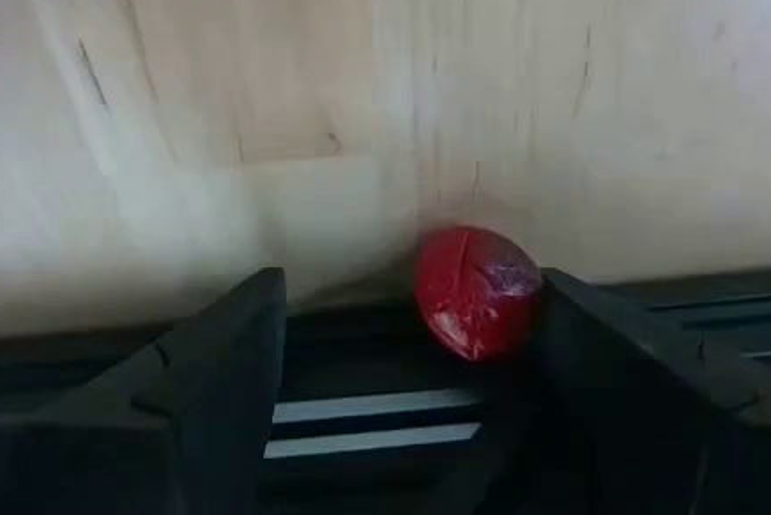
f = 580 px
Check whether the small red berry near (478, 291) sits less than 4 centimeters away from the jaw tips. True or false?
True
